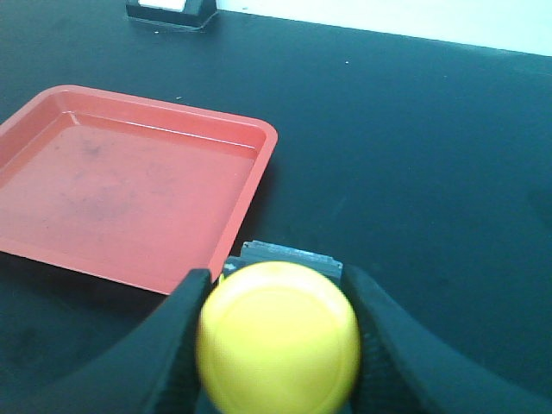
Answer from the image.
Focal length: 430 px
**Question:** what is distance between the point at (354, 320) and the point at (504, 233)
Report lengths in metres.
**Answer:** 0.433m

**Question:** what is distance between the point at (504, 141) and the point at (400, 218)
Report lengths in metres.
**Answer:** 0.216m

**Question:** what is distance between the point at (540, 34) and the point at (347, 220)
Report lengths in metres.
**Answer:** 0.531m

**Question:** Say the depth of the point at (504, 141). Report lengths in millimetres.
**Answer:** 572mm

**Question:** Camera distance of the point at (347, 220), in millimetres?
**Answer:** 470mm

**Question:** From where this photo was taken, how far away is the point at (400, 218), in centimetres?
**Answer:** 47.2cm

